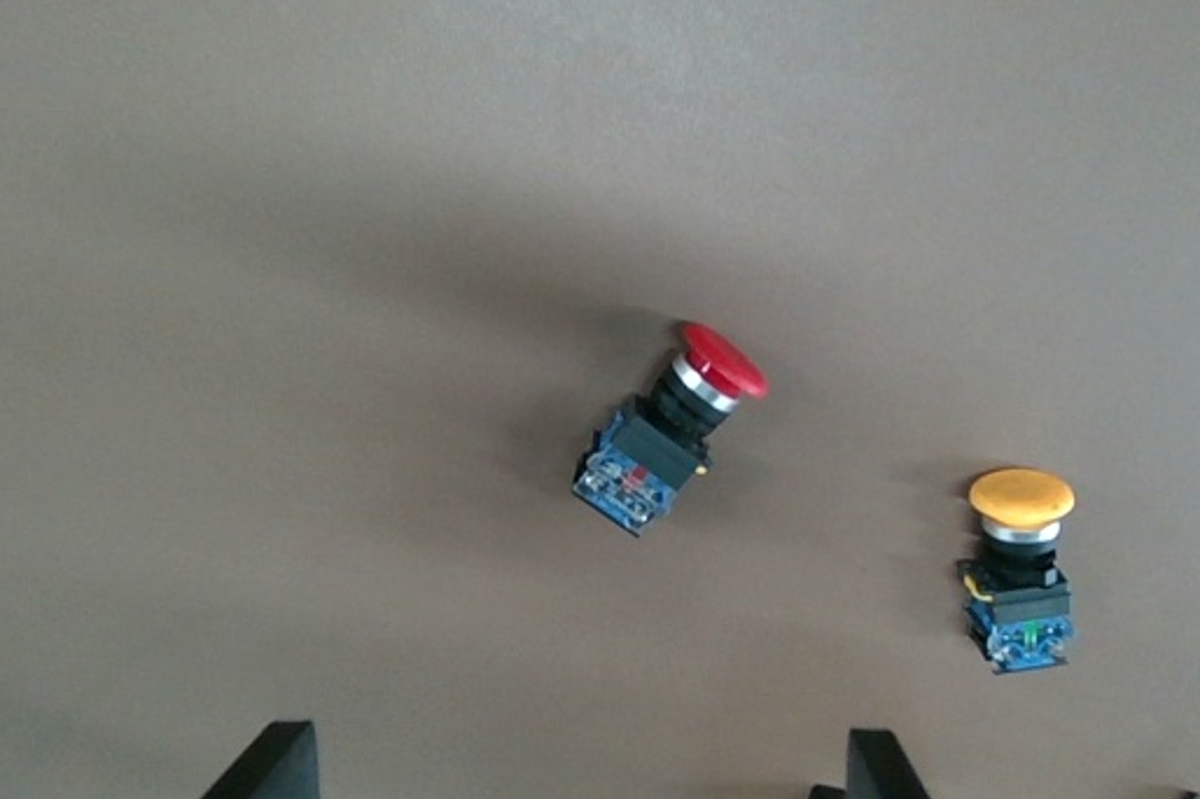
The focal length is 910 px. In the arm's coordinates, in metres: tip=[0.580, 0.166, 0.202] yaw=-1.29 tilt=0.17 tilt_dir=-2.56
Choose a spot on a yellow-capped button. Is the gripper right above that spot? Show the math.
Yellow-capped button: pixel (1019, 561)
Spot straight below the gripper: (591, 448)
Error right in the picture ≈ 0.171 m
Error up in the picture ≈ -0.052 m
Picture right, in the arm's axes = (cos(yaw), sin(yaw)) = (cos(-1.29), sin(-1.29)) = (0.277, -0.961)
Picture up, in the arm's axes = (-sin(yaw), cos(yaw)) = (0.961, 0.277)
Move = error right × picture right + error up × picture up = 0.171 × (0.277, -0.961) + (-0.052) × (0.961, 0.277) = (-0.003, -0.179) m
Goal = tip + move = (0.580, 0.166) + (-0.003, -0.179) = (0.577, -0.013) m
Distance to move = √((-0.003)² + (-0.179)²) = 0.179 m
Lined up (within 0.02 m)? 0.179 ≥ 0.02, so no
